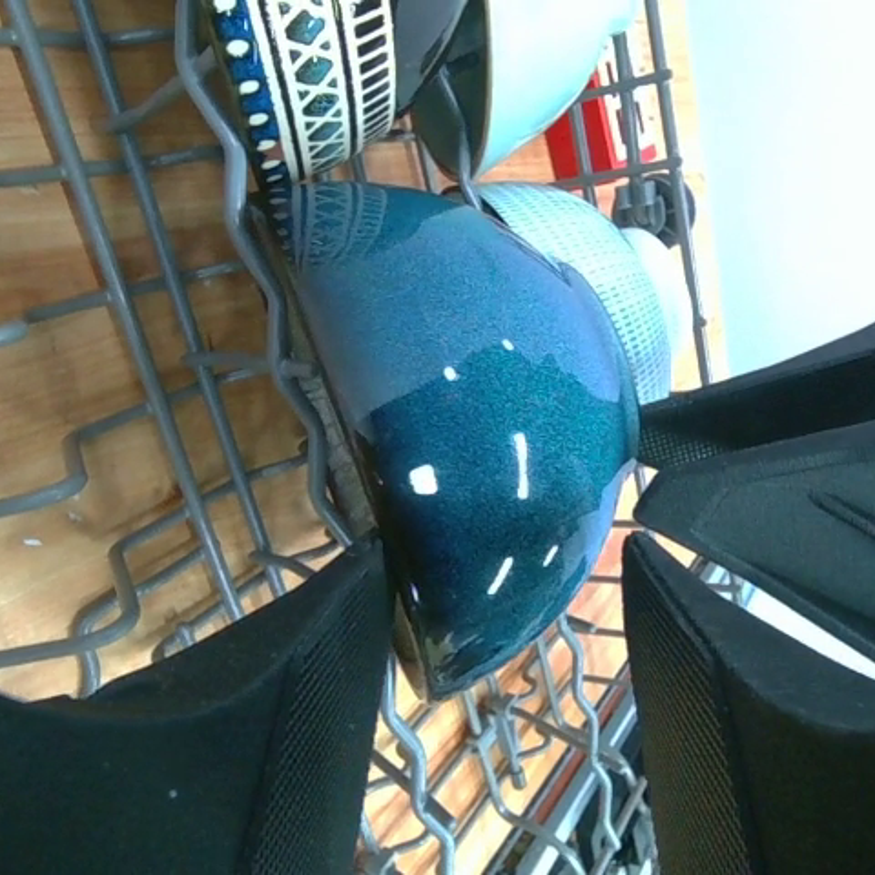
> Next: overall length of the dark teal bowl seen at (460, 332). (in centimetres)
Best guess, 8.8 cm.
